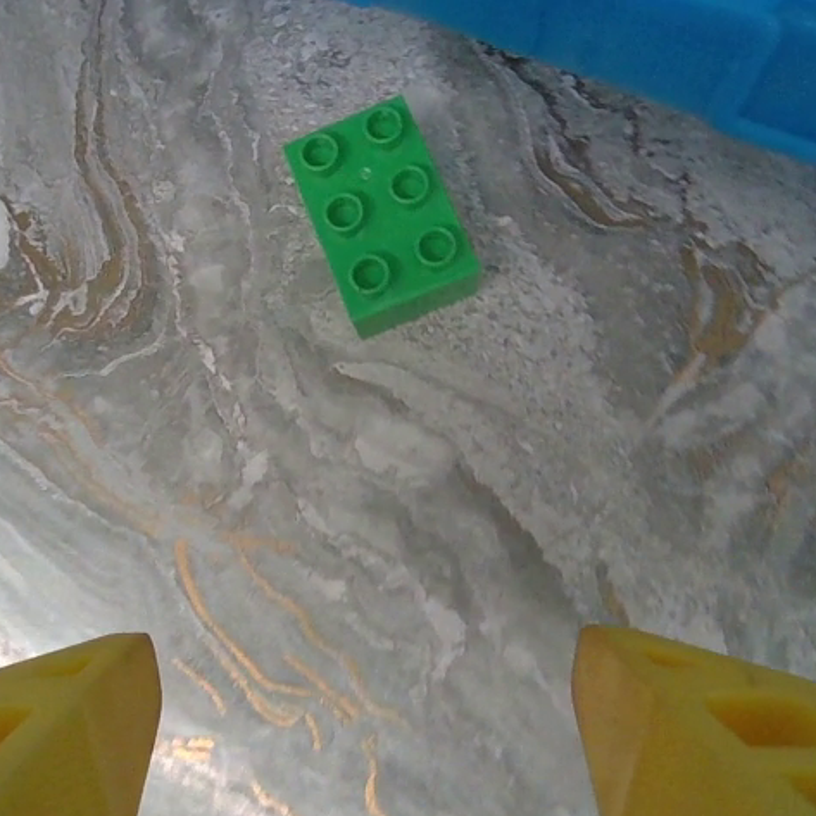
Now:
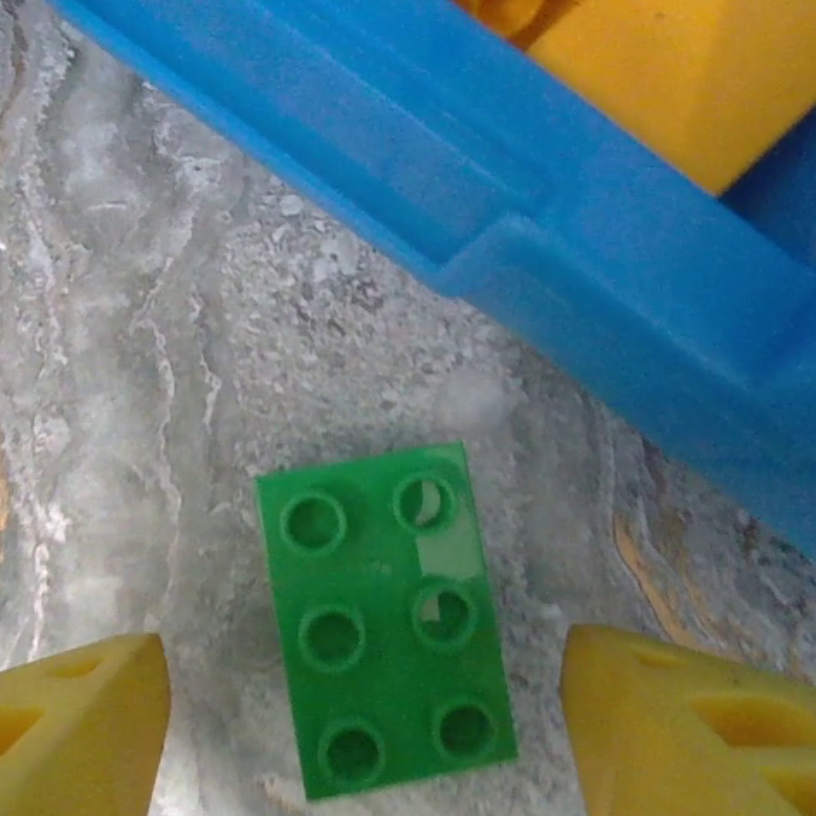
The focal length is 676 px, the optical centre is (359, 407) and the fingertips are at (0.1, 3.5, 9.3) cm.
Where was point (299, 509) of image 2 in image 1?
[308, 146]
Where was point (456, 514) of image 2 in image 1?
[406, 133]
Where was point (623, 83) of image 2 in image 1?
out of view
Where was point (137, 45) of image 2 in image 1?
out of view
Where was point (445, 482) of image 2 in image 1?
[395, 111]
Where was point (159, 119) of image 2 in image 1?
out of view
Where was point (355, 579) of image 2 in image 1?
[351, 179]
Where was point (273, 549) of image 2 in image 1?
[298, 173]
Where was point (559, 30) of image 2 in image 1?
out of view
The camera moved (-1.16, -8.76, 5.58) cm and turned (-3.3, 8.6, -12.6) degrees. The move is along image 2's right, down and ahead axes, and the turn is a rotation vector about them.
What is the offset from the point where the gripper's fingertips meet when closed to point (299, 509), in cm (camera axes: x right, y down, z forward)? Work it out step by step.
Same point in image 1: (308, 146)
Lens distortion: small
With the camera's turn undone = (308, 146) rotated by (3.3, -8.6, 12.6) degrees = (268, 79)
Disparity in y = 79 - 509 = -430 px
Pixels from centre = 79 - 407 = -328 px
Depth = (focal length × move down - pixels from centre × move ahead) / disparity = (676 × (-8.76) - (-328) × 5.58) / (-430) = (-5921.76 - (-1830.24)) / (-430) = -4091.52 / (-430) = 9.5 cm
Right of the camera = (x - centre x) × depth / focal length = (299 - 359) × 9.5 / 676 = -0.8 cm
Down from the camera = (y - centre y) × depth / focal length = (509 - 407) × 9.5 / 676 = 1.4 cm
Offset = (right, down, depth) - fingertips = (-0.8, 1.4, 9.5) - (0.1, 3.5, 9.3) = (-0.9, -2.1, 0.2) cm
Would closing now pinch that exact spot? no
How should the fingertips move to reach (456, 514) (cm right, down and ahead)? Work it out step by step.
Same point in image 1: (406, 133)
Lens distortion: small
With the camera's turn undone = (406, 133) rotated by (3.3, -8.6, 12.6) degrees = (369, 95)
Disparity in y = 95 - 514 = -419 px
Pixels from centre = 95 - 407 = -312 px
Depth = (focal length × move down - pixels from centre × move ahead) / disparity = (676 × (-8.76) - (-312) × 5.58) / (-419) = (-5921.76 - (-1740.96)) / (-419) = -4180.8 / (-419) = 10.0 cm
Right of the camera = (x - centre x) × depth / focal length = (456 - 359) × 10.0 / 676 = 1.4 cm
Down from the camera = (y - centre y) × depth / focal length = (514 - 407) × 10.0 / 676 = 1.6 cm
Offset = (right, down, depth) - fingertips = (1.4, 1.6, 10.0) - (0.1, 3.5, 9.3) = (1.3, -1.9, 0.7) cm
Would closing now pinch that exact spot? maybe
